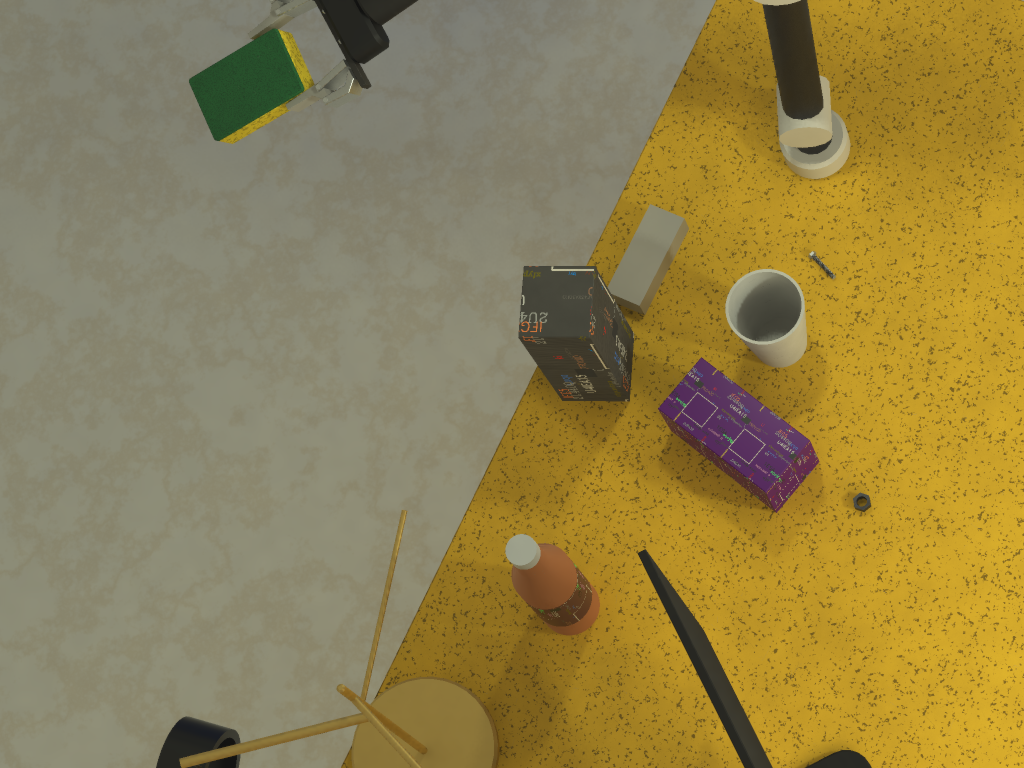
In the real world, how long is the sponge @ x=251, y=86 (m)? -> close to 0.11 metres
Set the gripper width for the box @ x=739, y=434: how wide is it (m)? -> Best guess: 0.08 metres.
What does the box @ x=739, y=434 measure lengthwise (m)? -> It's about 0.16 metres long.
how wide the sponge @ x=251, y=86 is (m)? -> That'd be about 0.07 metres.
